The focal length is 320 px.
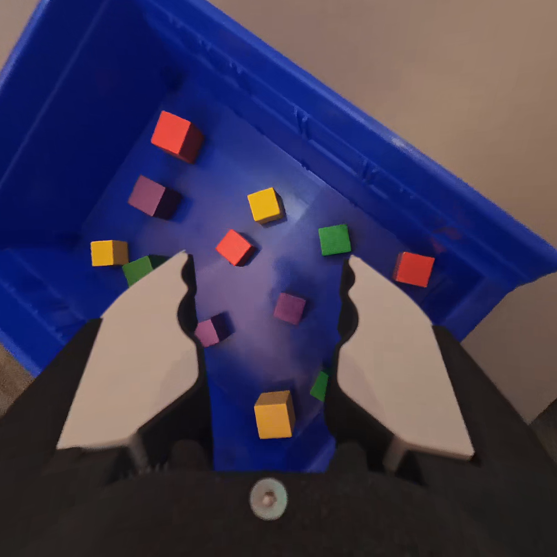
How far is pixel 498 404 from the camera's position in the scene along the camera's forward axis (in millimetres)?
70

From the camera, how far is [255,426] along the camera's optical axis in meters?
0.253

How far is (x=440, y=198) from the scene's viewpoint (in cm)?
14.8

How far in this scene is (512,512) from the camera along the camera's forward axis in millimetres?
53

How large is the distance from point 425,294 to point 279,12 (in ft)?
0.790

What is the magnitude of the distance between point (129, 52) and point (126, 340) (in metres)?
0.225

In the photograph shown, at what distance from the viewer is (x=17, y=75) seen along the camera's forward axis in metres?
0.175

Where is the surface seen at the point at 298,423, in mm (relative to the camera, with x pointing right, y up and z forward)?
(15, -117, 255)

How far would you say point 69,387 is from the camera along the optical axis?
6.9 centimetres

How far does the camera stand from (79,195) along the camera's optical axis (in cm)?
25.7

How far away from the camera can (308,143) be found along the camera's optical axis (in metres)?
0.195

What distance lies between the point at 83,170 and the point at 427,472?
0.287m

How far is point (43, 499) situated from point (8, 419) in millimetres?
21

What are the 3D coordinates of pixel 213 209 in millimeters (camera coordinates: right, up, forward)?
(-54, 57, 259)

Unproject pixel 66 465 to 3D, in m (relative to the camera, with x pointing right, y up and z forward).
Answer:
(-0.038, -0.033, 0.055)

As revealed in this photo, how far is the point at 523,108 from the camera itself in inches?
8.61

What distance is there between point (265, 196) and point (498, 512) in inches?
8.14
